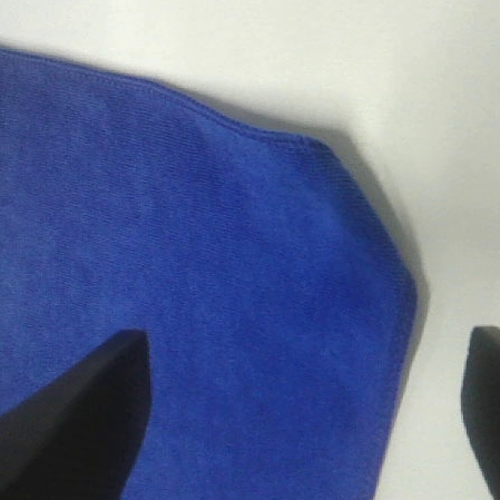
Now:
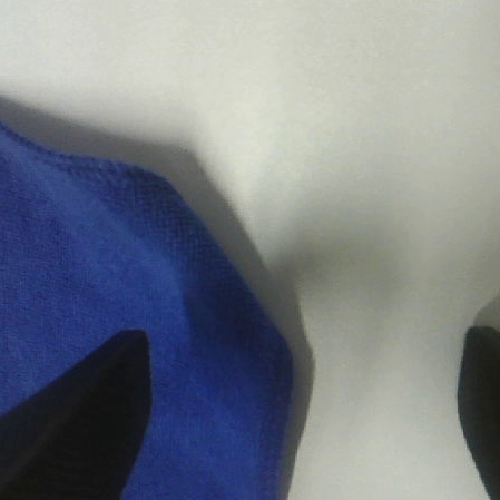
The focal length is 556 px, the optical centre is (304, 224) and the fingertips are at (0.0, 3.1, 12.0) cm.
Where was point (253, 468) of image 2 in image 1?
[379, 371]
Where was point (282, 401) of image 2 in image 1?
[407, 316]
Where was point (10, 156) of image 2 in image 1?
[209, 136]
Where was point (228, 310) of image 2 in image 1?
[373, 246]
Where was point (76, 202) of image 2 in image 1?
[260, 167]
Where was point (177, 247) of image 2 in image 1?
[339, 199]
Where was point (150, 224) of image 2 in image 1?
[321, 181]
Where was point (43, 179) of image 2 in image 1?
[234, 153]
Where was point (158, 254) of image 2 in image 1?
[322, 205]
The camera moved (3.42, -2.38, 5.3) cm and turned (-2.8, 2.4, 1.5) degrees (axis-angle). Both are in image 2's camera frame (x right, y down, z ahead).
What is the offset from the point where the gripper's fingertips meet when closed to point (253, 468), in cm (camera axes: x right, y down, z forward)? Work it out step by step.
Match in image 1: (379, 371)
Lens distortion: small
With the camera's turn undone = (379, 371) rotated by (2.8, -2.4, -1.5) degrees = (358, 340)
Parallax in y = 340 − 468 = -128 px
Pixels from centre = 340 − 224 = 116 px
Depth = (focal length × move down − pixels from centre × move ahead) / parallax = (556 × (-2.38) − 116 × 5.3) / (-128) = (-1323.28 − 614.8) / (-128) = -1938.08 / (-128) = 15.1 cm
Right of the camera = (x − centre x) × depth / focal length = (253 − 304) × 15.1 / 556 = -1.4 cm
Down from the camera = (y − centre y) × depth / focal length = (468 − 224) × 15.1 / 556 = 6.6 cm
From the fingertips = (right, down, depth) − fingertips = (-1.4, 6.6, 15.1) − (0.0, 3.1, 12.0) = (-1.4, 3.5, 3.1) cm
Between the fingers? no
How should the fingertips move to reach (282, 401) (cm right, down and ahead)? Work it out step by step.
Match in image 1: (407, 316)
Lens distortion: small
With the camera's turn undone = (407, 316) rotated by (2.8, -2.4, -1.5) degrees = (384, 285)
Parallax in y = 285 − 401 = -116 px
Pixels from centre = 285 − 224 = 61 px
Depth = (focal length × move down − pixels from centre × move ahead) / parallax = (556 × (-2.38) − 61 × 5.3) / (-116) = (-1323.28 − 323.3) / (-116) = -1646.58 / (-116) = 14.2 cm
Right of the camera = (x − centre x) × depth / focal length = (282 − 304) × 14.2 / 556 = -0.6 cm
Down from the camera = (y − centre y) × depth / focal length = (401 − 224) × 14.2 / 556 = 4.5 cm
From the fingertips = (right, down, depth) − fingertips = (-0.6, 4.5, 14.2) − (0.0, 3.1, 12.0) = (-0.6, 1.4, 2.2) cm
Between the fingers? no
